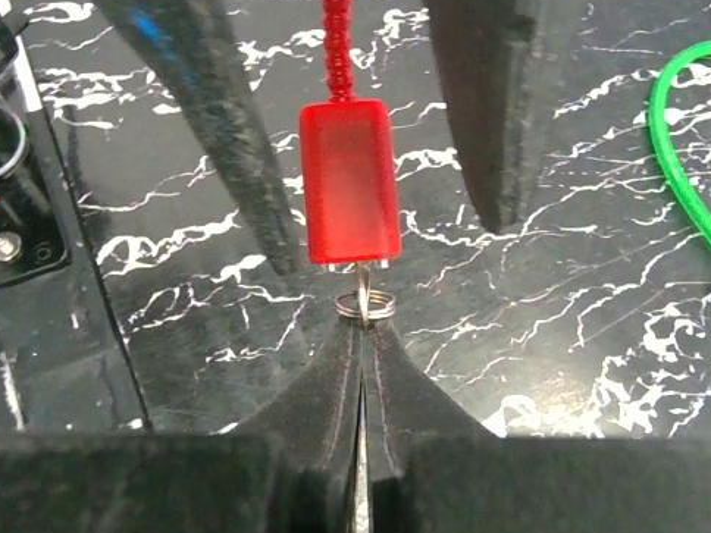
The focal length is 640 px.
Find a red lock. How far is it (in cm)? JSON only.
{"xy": [345, 127], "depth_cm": 11.9}
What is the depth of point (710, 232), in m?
0.459
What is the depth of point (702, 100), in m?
0.527
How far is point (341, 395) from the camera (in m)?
0.093
